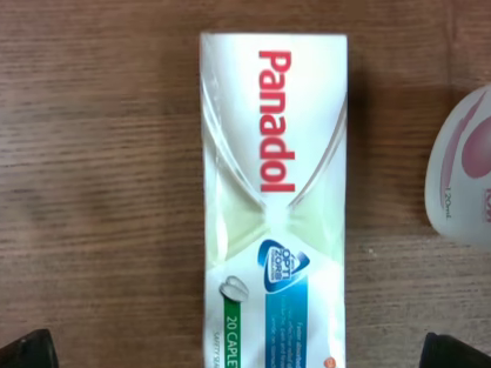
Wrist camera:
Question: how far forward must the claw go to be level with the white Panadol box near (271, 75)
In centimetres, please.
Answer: 6.5 centimetres.

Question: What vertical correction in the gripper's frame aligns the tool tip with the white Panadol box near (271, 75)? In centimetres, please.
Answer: 5.9 centimetres up.

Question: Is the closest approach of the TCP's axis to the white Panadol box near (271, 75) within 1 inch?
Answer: No.

